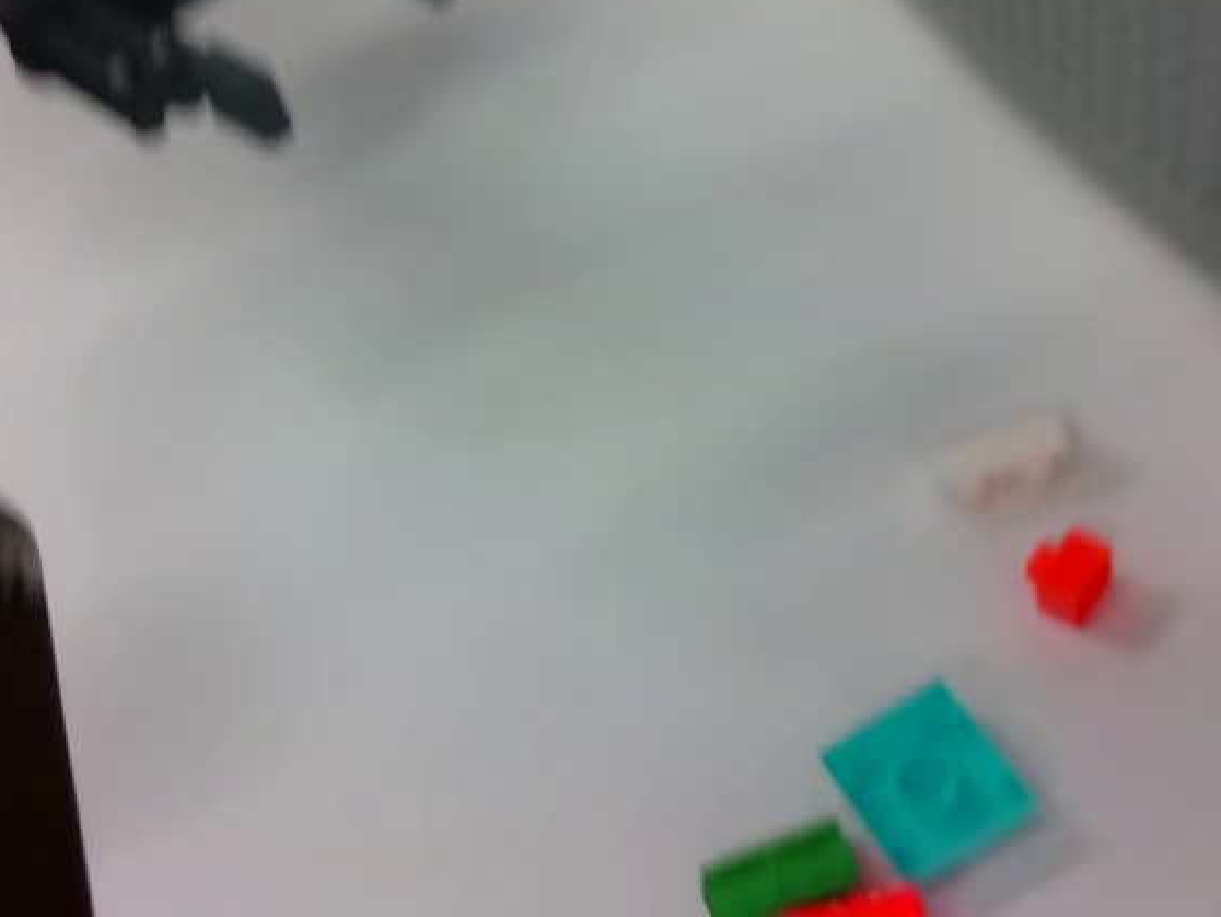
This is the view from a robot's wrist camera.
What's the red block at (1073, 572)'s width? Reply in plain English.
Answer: About 0.017 m.
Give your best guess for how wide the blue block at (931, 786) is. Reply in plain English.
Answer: About 0.031 m.
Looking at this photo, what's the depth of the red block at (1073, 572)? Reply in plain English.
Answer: 0.293 m or so.
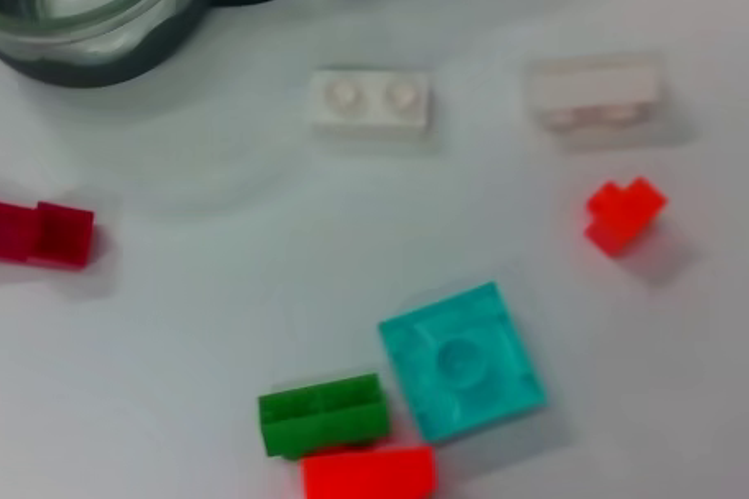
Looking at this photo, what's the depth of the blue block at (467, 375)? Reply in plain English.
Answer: 0.259 m or so.
